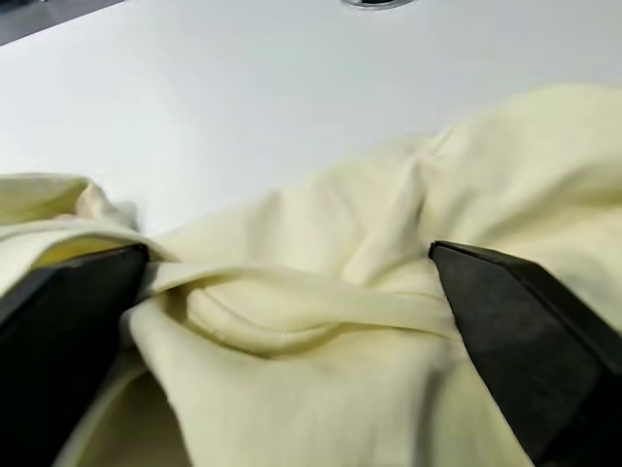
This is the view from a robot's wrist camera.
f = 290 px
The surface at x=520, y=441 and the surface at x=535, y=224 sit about 70 mm from each other.
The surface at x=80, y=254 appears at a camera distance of 83 mm.
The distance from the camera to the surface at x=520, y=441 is 61 mm.
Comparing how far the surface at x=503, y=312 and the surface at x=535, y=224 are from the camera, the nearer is the surface at x=503, y=312.
